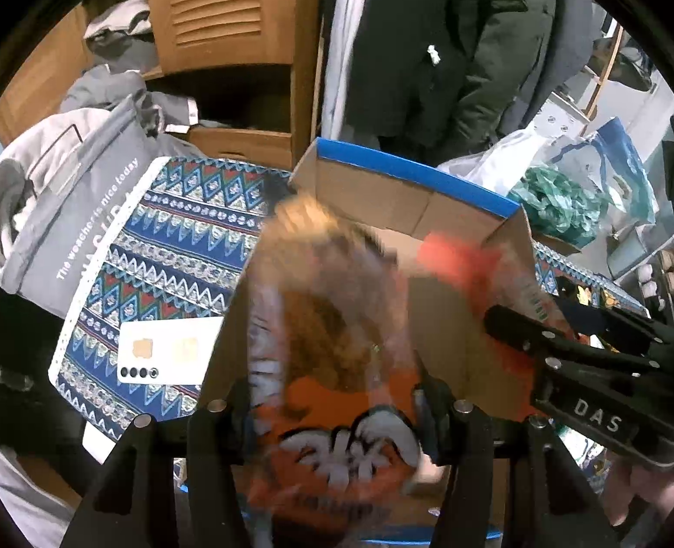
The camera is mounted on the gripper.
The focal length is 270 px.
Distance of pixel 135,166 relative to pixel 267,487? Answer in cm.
47.8cm
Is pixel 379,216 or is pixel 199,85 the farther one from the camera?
Pixel 199,85
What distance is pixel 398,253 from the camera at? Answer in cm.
31.4cm
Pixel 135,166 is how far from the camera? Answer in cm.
32.4cm
